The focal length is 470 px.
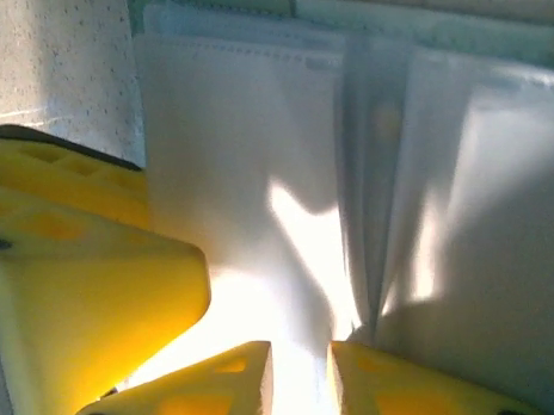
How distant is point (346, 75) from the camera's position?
0.073 m

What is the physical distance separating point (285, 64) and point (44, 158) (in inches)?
2.92

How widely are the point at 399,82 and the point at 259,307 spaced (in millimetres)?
64

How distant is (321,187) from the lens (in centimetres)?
8.4

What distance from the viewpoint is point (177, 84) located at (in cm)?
10.5

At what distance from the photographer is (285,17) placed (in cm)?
8.5

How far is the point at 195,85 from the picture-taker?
0.101m

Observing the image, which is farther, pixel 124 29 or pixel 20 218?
pixel 124 29

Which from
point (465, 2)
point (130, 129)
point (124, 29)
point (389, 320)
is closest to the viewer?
point (465, 2)

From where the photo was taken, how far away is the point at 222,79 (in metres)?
0.094

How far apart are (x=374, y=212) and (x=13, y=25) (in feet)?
0.903

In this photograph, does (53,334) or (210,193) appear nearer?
(53,334)

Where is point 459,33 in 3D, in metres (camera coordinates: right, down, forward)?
(0.024, -0.023, 0.060)

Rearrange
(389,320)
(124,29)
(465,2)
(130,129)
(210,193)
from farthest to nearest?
(130,129) > (124,29) > (210,193) > (389,320) > (465,2)

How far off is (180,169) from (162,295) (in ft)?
0.121

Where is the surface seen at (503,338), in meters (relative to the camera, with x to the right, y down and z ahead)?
(0.032, 0.018, 0.065)

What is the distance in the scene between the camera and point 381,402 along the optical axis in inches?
2.72

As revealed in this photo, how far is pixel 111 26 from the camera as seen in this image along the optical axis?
6.09 inches

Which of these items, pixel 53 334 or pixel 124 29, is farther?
pixel 124 29

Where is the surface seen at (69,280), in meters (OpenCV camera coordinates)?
(-0.033, 0.012, 0.076)

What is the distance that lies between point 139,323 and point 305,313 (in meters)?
0.034

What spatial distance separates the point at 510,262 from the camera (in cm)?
6.0
